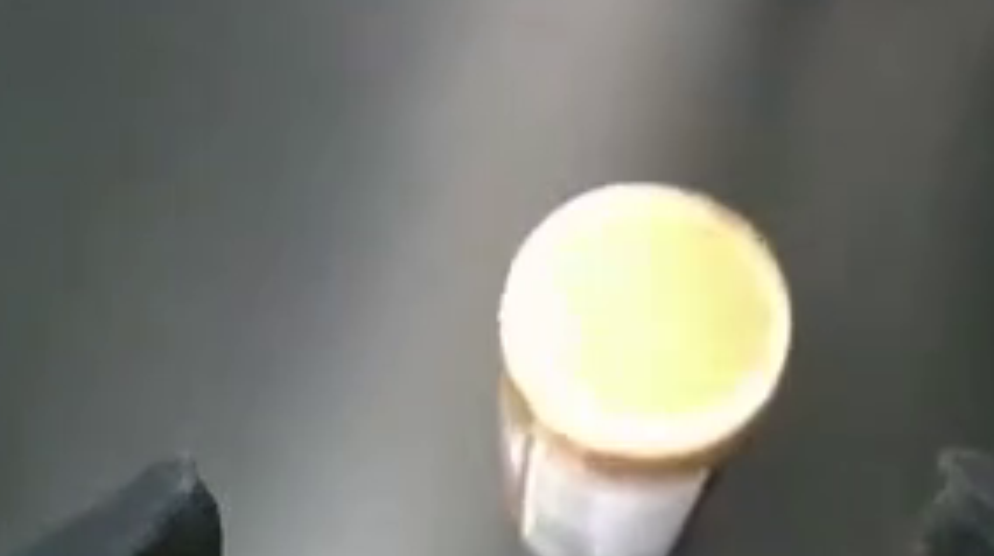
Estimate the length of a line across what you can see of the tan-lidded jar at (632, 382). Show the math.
Real size ~ 5.2 cm
Endpoints: (505, 382), (775, 382)
Size in the image = 775 - 505 = 270 px
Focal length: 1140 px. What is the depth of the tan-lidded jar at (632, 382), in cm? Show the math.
Depth = focal length * real size / size in the image = 1140 * 5.2 / 270 = 22.0 cm
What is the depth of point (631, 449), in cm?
21.5
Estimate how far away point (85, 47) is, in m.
0.41
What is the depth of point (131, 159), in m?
0.39
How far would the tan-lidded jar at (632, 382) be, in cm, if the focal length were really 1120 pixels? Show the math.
Depth = focal length * real size / size in the image = 1120 * 5.2 / 270 = 21.6 cm
